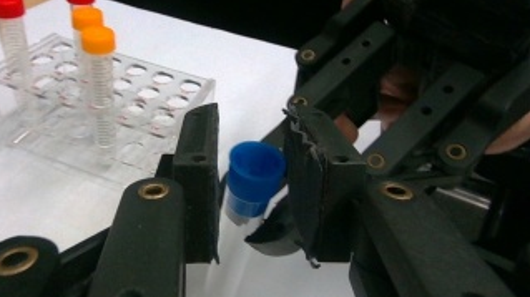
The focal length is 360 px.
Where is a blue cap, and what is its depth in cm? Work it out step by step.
Location: (255, 170)
Opposite edges: (253, 219), (258, 141)
Size in pixels = √((258 − 253)² + (219 − 141)²) = 78 px
Physical size ≈ 2.5 cm
Distance = focal length × physical size / size in pixels = 360 × 2.5 / 78 = 11.5 cm
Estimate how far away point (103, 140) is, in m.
0.268
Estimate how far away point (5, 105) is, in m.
0.348
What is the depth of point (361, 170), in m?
0.071
